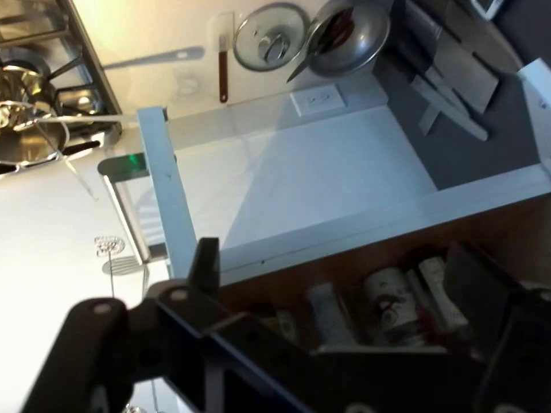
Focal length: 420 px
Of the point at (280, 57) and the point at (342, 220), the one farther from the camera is the point at (280, 57).
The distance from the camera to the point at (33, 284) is 880 mm.
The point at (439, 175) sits 977 mm from the camera.
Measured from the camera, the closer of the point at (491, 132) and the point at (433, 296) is the point at (433, 296).
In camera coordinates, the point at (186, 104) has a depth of 1023 mm.
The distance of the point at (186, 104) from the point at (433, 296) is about 703 mm.
